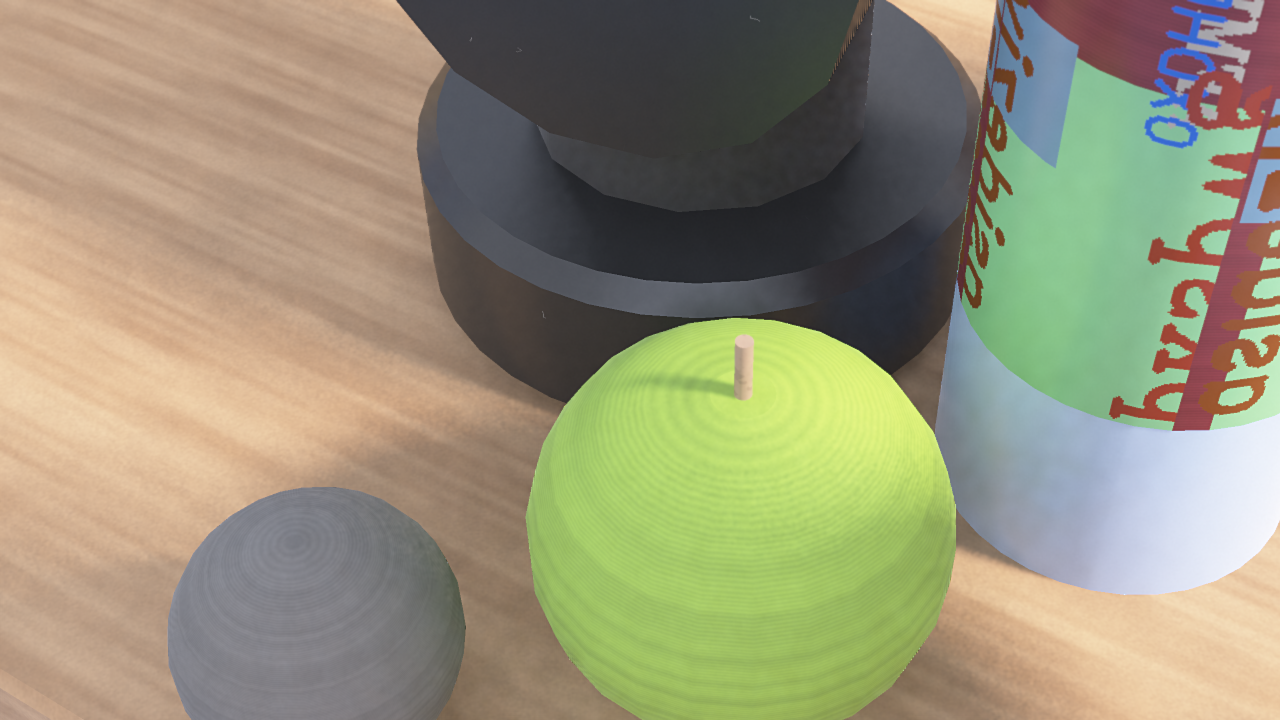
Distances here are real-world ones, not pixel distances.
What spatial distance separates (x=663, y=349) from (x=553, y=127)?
0.049 meters

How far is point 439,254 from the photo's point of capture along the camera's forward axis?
317 millimetres

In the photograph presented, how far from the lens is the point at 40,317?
1.090 feet

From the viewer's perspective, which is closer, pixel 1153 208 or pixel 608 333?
pixel 1153 208

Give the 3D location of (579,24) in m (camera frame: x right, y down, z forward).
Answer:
(-0.009, -0.050, 0.258)

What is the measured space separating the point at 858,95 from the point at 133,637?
151 millimetres

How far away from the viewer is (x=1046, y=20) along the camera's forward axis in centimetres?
22.0

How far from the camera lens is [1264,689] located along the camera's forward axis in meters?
0.267

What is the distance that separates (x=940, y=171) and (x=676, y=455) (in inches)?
3.83

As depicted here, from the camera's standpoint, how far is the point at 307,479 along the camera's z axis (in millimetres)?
302

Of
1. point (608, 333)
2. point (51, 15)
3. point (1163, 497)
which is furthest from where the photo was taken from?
point (51, 15)

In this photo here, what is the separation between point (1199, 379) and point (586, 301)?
9.8 centimetres

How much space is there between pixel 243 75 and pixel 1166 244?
0.227 m

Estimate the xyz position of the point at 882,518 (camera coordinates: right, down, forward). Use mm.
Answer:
(32, 21, 230)

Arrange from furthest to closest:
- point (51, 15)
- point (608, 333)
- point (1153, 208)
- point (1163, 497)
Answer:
point (51, 15) → point (608, 333) → point (1163, 497) → point (1153, 208)

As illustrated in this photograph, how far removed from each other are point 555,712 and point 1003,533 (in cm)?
7.9

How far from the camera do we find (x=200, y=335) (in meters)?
0.328

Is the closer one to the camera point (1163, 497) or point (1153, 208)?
point (1153, 208)

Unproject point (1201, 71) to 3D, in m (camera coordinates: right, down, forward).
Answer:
(0.068, -0.035, 0.208)

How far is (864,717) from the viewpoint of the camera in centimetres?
26.6

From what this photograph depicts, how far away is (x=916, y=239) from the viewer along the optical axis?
293 millimetres

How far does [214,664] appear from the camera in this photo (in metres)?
0.235
